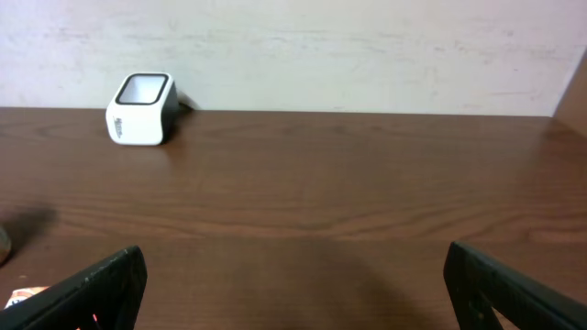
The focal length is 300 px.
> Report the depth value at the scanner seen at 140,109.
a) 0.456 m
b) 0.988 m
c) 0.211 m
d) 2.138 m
a
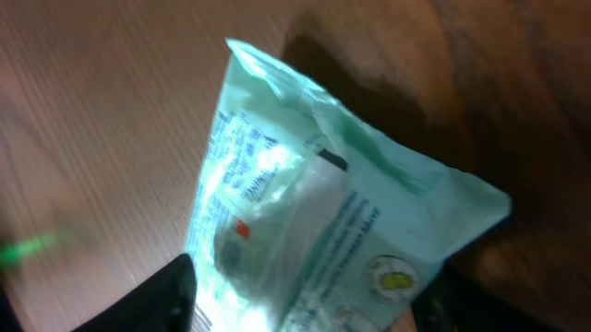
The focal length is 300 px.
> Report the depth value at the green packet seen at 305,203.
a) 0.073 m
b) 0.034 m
a
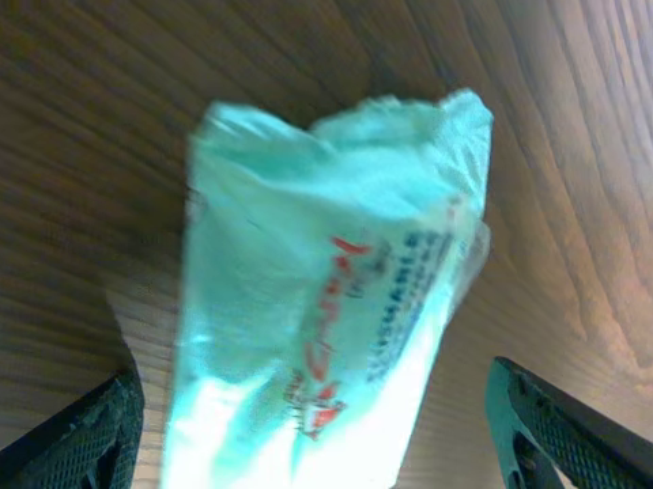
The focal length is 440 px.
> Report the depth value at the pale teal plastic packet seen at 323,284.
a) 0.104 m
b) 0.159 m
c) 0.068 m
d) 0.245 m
a
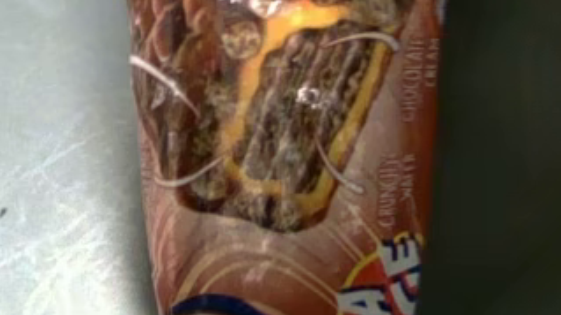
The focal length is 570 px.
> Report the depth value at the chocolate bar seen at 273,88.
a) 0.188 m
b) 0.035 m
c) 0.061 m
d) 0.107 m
c
